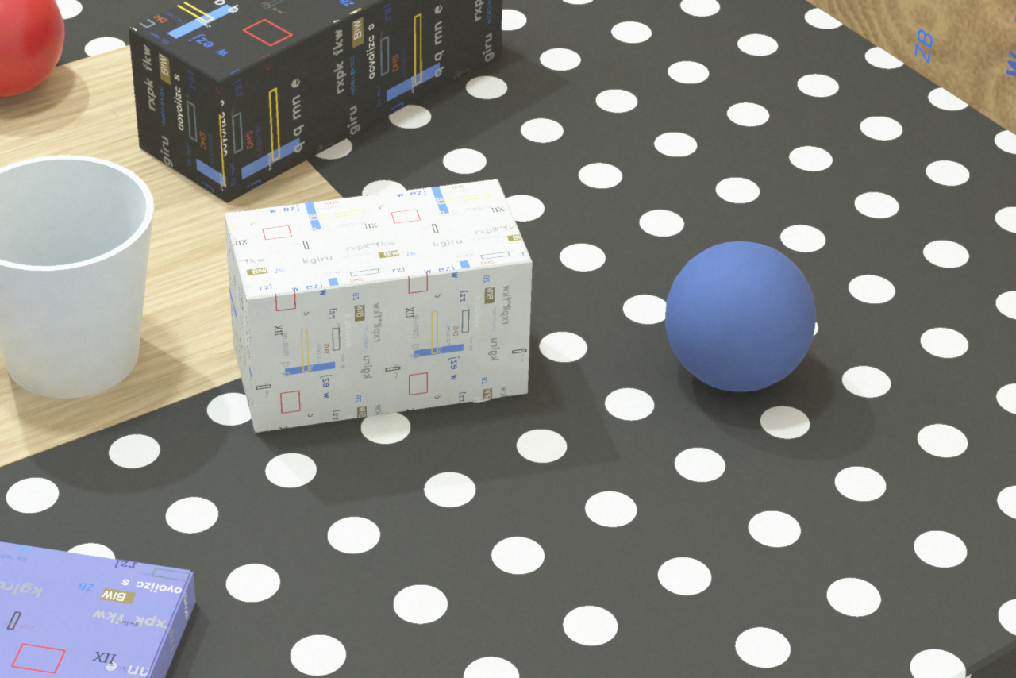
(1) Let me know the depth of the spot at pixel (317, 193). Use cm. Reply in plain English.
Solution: Maybe 117.8 cm.
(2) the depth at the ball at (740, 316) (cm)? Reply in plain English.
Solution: 102.3 cm or so.
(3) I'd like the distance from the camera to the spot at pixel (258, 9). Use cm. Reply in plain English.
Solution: The spot at pixel (258, 9) sits about 117.6 cm away.
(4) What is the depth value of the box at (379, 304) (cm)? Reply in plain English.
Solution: The depth is 101.0 cm.
